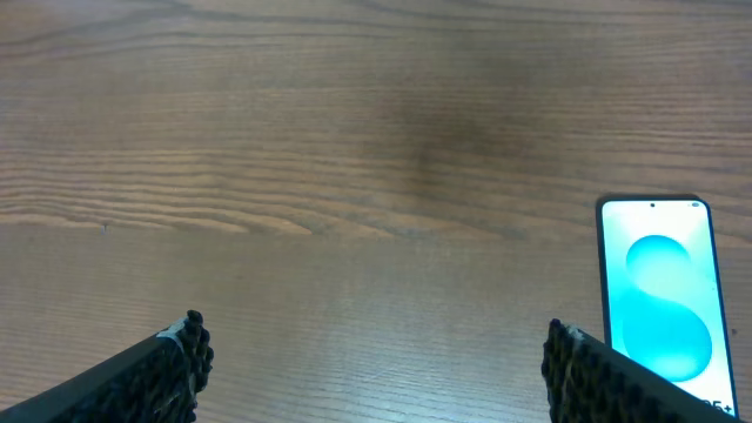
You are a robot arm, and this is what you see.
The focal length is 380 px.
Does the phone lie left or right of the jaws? right
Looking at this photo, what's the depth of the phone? 26.8 cm
